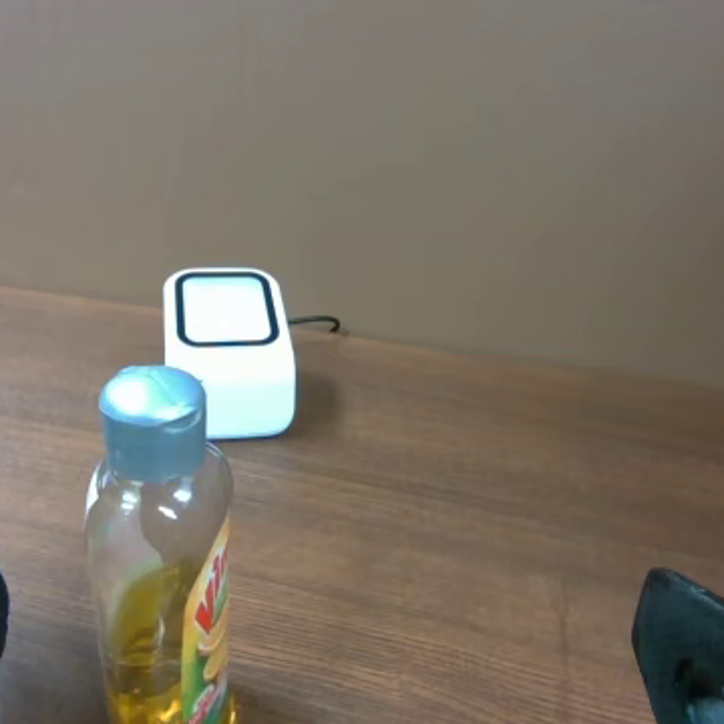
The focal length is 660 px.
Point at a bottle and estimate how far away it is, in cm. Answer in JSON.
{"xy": [163, 564], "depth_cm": 19.6}
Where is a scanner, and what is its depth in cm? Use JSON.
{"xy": [228, 352], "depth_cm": 45.3}
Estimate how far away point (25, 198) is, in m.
0.66
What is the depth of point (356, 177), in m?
0.58
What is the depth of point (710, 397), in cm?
56.8
